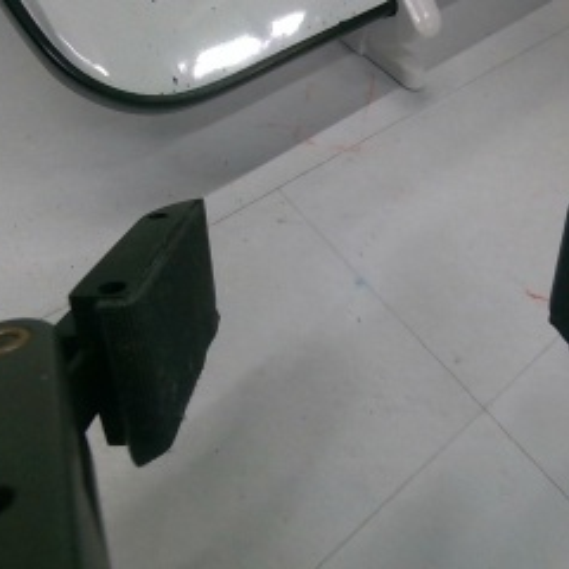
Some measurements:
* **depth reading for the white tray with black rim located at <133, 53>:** 13.3 centimetres
